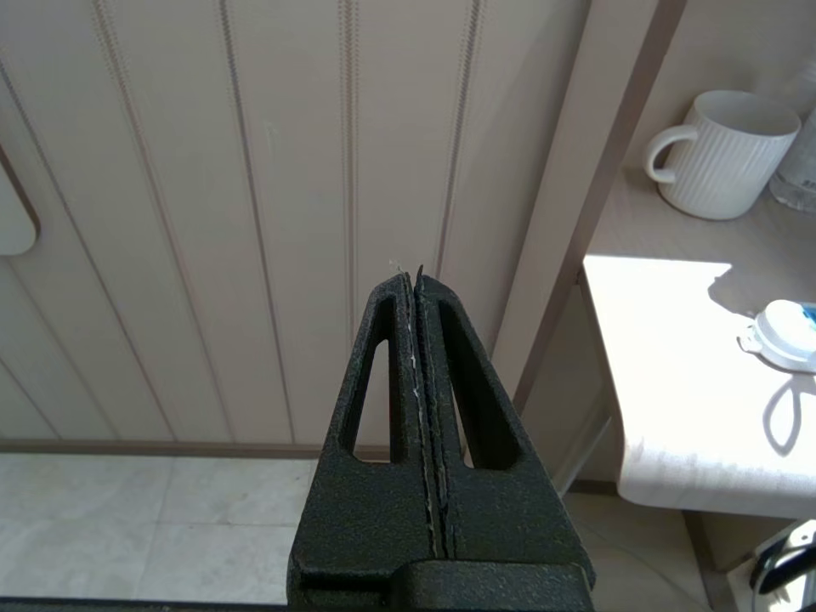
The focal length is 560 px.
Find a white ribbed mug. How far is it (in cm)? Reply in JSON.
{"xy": [733, 137], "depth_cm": 48.2}
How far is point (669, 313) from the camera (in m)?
0.46
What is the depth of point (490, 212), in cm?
68.4
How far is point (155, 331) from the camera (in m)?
0.87
